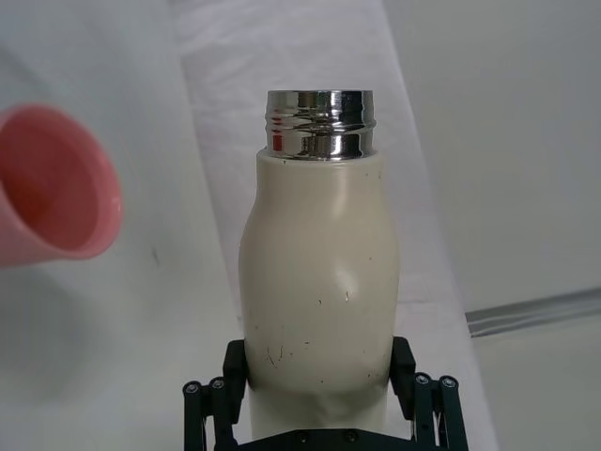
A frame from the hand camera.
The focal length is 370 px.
> Distance from the spot at pixel <522, 379> to the spot at pixel <30, 377>? I need it in centimeters. Number only.
81.9
> What distance is the spot at pixel <160, 384> from the camera at? I need it in centimeters. Number only.
31.3
> Need depth of the spot at pixel <564, 260> from the camera. I need it in centimeters. Number only.
72.8
> Measure the straight-line distance from the spot at pixel <550, 347> to the spot at pixel <160, 384>. I need it in centimeters. Number only.
74.4
